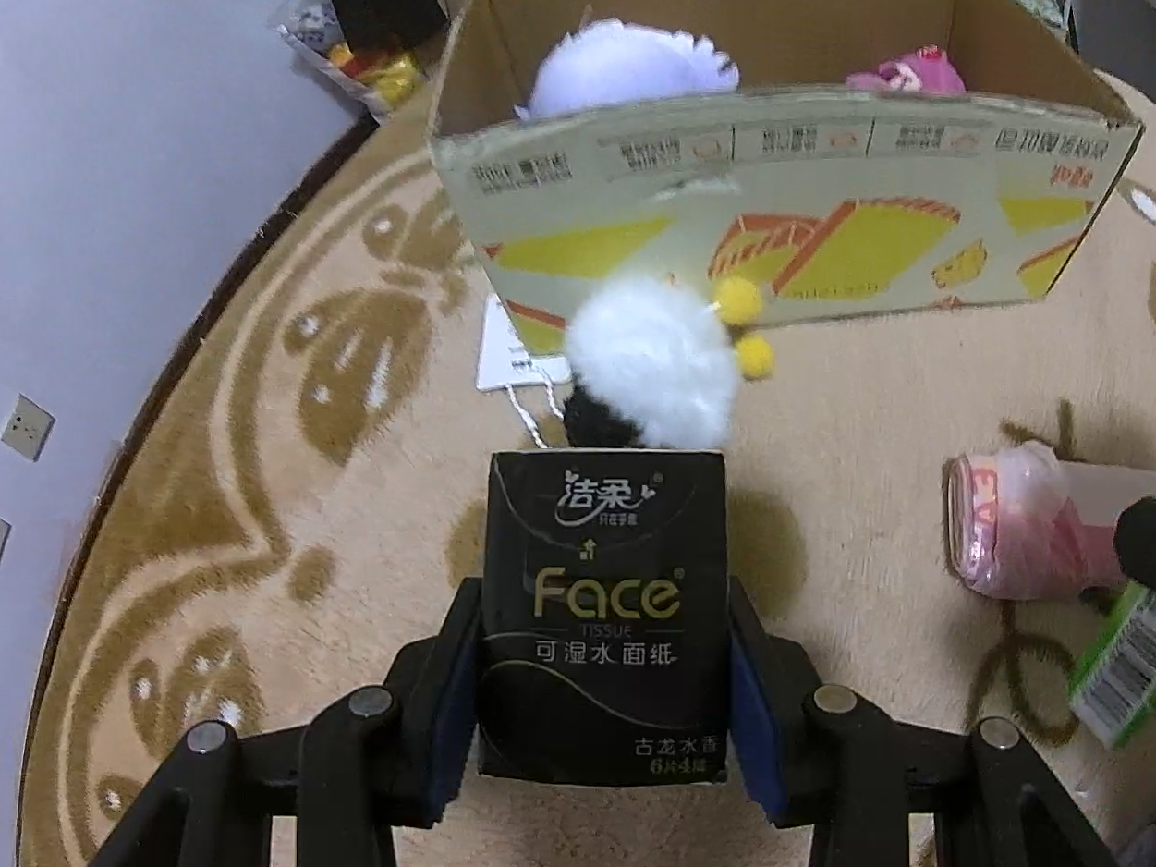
Towing the pink plush and the black tissue pack away from the lens together, is the black tissue pack the trailing one? Yes.
Tap the black tissue pack on its right side, camera view. Does the black tissue pack end up closer or farther, relative to the pink plush? Farther.
To make the black tissue pack as far from the camera as the pink plush, which way would the black tissue pack need to move, toward the camera or away from the camera? Away from the camera.
When adding a border on one side to centre the pink plush, which side is left without a border, right or left? Left.
Which of the pink plush or the black tissue pack would a wiper moving upward from the image's bottom border reach sooner? The black tissue pack.
